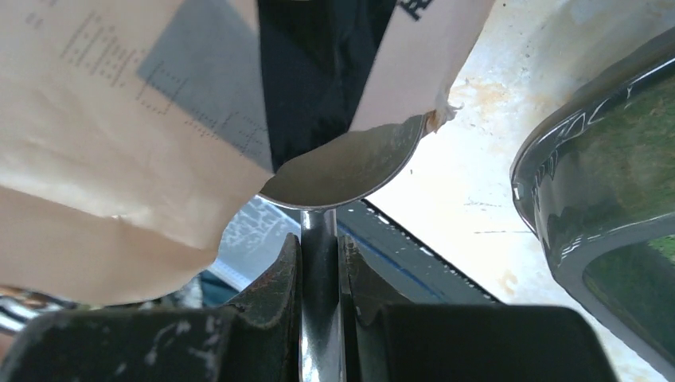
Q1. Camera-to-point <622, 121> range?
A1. It's 5.6 inches away.

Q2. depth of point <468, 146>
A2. 10.6 inches from the camera.

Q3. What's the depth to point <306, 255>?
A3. Maybe 4.7 inches.

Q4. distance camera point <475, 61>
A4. Point <475, 61> sits about 8.7 inches away.

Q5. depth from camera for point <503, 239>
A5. 12.9 inches, roughly.

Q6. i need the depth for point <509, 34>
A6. I'd say 7.9 inches.

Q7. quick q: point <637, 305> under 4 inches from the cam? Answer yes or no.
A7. no

